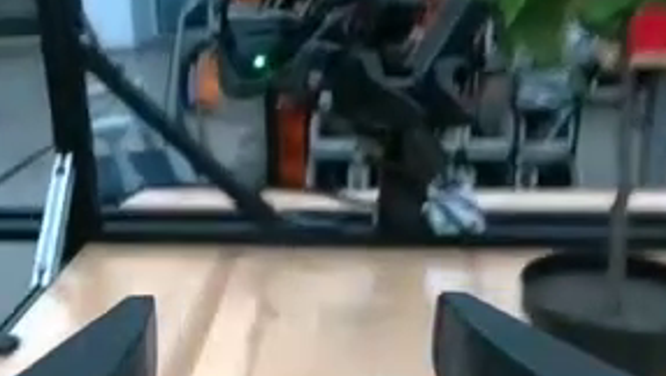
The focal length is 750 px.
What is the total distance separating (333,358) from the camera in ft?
2.029

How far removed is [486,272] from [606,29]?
406 mm

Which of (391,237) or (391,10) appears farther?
(391,237)

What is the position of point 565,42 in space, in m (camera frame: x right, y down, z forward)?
(0.126, -0.080, 0.440)

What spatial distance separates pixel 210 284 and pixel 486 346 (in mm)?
673

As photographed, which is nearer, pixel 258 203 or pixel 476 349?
pixel 476 349

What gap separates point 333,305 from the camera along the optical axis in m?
0.708

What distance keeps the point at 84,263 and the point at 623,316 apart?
53.2 centimetres

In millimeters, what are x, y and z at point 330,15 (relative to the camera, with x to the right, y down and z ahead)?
(-5, -155, 682)

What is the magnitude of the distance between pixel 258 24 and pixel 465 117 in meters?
0.202

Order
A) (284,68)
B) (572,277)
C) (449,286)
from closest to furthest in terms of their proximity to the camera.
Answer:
(572,277) < (284,68) < (449,286)

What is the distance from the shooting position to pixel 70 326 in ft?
2.166

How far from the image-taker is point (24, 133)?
12.354 ft

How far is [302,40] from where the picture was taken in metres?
0.683

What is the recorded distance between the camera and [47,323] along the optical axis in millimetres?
664

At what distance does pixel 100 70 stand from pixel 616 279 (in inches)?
21.51

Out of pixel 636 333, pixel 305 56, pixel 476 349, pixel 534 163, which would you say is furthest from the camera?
pixel 534 163

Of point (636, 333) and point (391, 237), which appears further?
point (391, 237)

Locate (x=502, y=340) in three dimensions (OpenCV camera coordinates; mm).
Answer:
(19, 18, 90)

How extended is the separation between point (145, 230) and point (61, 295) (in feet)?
0.480

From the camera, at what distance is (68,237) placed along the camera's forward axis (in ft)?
2.650

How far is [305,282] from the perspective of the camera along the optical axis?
750mm

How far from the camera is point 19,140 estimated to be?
3.619 meters
